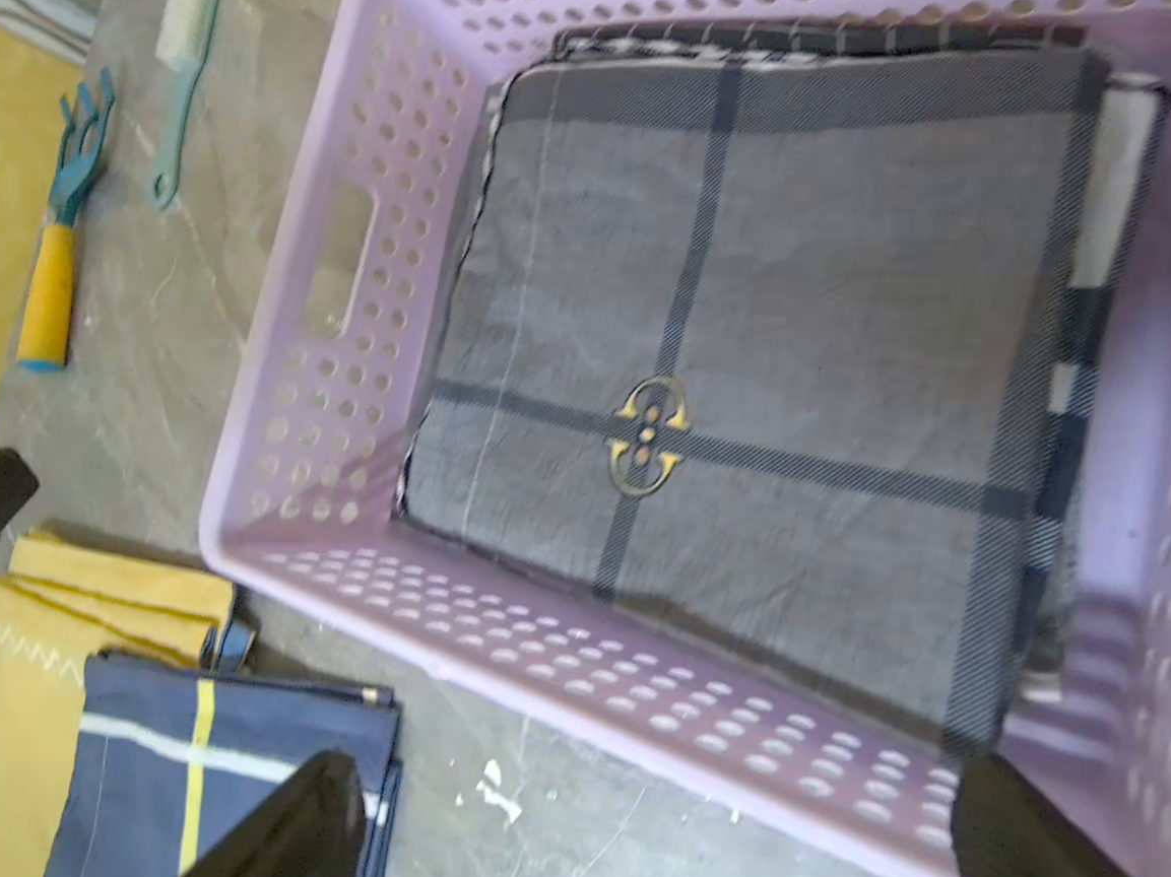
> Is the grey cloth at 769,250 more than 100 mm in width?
yes
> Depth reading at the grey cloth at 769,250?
241 mm
